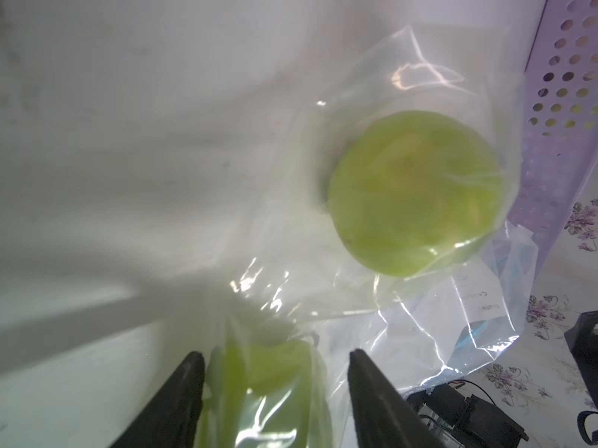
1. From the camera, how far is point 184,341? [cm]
Its depth is about 11 cm.
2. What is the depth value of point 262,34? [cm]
Estimated at 8 cm.
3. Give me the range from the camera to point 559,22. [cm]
That's 28 cm.
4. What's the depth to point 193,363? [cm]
About 8 cm from the camera.
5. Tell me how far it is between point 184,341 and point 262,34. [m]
About 0.12 m apart.
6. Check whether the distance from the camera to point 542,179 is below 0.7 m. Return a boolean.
True
